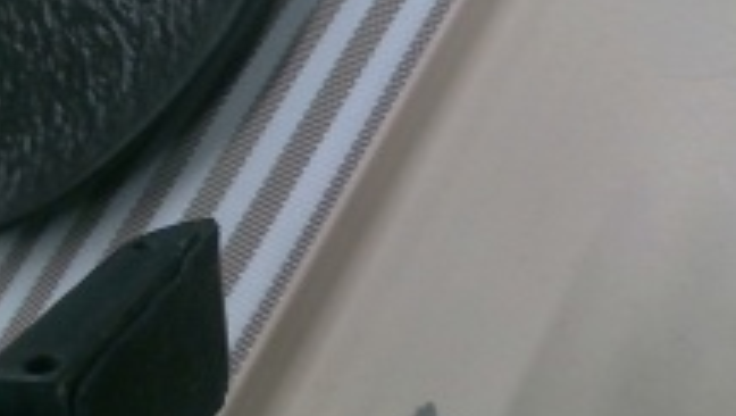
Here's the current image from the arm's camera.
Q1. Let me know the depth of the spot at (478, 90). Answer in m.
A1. Measured from the camera, the spot at (478, 90) is 0.187 metres away.

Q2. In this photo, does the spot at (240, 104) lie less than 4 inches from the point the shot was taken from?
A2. no

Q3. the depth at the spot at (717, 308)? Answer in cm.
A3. The range from the camera to the spot at (717, 308) is 13.6 centimetres.

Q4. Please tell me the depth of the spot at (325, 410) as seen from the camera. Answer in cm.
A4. In this image, the depth of the spot at (325, 410) is roughly 17.0 centimetres.

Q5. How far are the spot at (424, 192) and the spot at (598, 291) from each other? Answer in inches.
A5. distance from the spot at (424, 192) to the spot at (598, 291) is roughly 2.0 inches

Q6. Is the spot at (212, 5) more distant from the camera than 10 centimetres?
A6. yes

